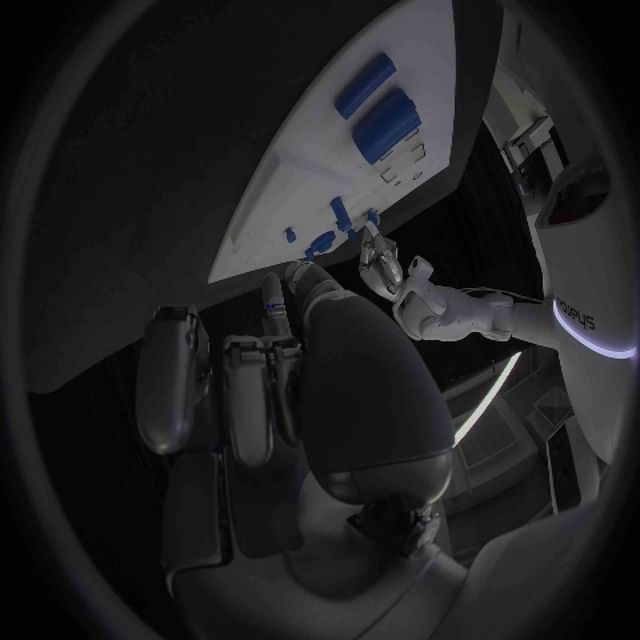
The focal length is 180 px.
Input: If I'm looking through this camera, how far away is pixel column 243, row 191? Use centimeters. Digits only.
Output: 16
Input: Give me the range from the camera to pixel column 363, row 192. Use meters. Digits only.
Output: 0.27
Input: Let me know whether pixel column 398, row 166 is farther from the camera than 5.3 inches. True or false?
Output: true
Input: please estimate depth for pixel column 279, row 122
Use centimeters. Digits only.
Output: 11
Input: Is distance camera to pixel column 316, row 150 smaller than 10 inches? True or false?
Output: true
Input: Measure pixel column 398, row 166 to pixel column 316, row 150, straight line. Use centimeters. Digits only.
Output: 13
